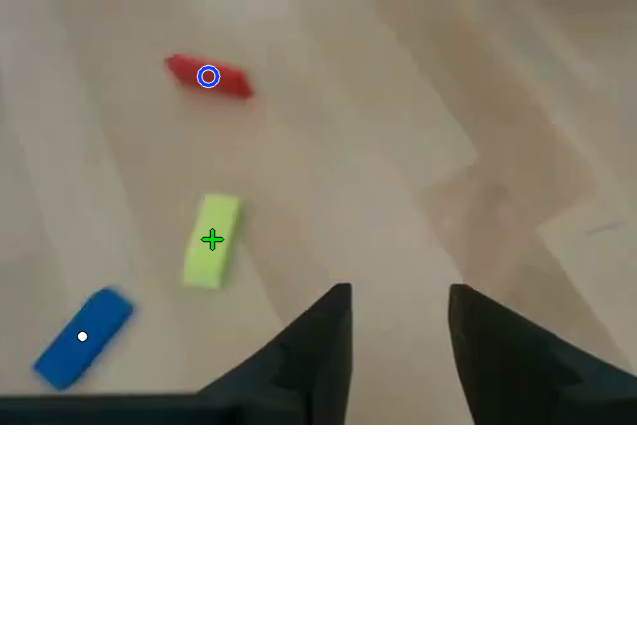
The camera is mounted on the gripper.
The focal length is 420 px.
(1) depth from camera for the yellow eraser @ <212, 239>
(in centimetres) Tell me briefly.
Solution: 22.1 centimeters from the camera.
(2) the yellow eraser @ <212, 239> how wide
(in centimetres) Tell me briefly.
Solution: My estimate is 2.3 centimeters.
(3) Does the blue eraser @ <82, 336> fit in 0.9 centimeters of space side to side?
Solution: No
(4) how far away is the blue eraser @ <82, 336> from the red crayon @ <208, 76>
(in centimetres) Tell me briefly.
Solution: Around 15.6 centimeters, point to point.
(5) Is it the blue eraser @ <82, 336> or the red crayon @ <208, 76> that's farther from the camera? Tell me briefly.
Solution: Farther: the red crayon
